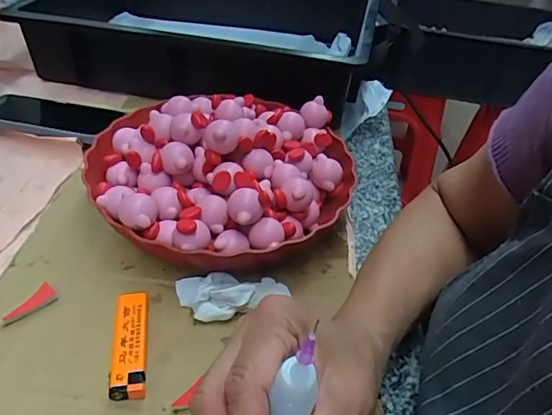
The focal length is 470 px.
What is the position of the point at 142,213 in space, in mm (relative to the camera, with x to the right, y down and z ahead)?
(-101, 5, 356)

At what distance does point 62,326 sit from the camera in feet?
1.136

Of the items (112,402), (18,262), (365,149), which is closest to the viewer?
(112,402)

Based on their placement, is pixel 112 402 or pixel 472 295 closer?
pixel 472 295

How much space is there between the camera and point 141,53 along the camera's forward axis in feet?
1.837

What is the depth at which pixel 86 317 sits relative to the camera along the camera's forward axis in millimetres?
356

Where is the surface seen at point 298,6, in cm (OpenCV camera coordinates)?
(3.5, -31.6, 74.1)

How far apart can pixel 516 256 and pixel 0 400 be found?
322 mm

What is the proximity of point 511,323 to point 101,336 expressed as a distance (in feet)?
0.888

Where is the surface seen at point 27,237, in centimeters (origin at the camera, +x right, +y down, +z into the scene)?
(-21.7, 2.6, 41.0)

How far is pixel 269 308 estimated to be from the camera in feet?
0.777

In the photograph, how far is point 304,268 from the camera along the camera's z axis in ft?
1.344

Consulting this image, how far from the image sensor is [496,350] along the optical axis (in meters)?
0.242

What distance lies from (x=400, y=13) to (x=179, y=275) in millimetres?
1441

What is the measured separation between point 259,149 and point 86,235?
171 millimetres

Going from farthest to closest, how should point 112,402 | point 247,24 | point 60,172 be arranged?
point 247,24 > point 60,172 > point 112,402

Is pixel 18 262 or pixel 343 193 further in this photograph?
pixel 343 193

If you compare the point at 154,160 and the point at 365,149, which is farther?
the point at 365,149

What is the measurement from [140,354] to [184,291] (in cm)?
6.3

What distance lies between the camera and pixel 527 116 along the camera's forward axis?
0.294m

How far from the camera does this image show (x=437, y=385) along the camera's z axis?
0.266 m

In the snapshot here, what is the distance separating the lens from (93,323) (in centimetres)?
35.3

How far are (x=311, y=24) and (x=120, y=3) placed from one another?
31.1 centimetres
